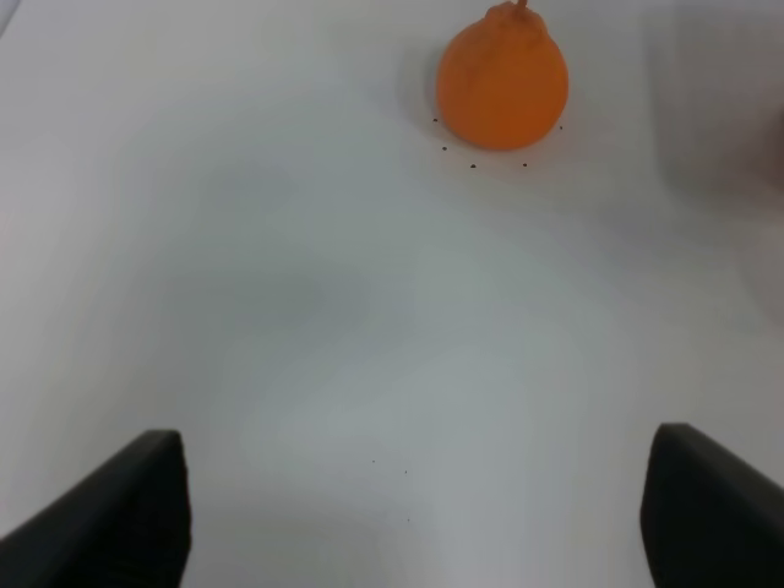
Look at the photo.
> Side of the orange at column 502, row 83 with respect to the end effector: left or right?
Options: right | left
right
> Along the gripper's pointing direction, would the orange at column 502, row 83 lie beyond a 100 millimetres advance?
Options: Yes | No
Yes
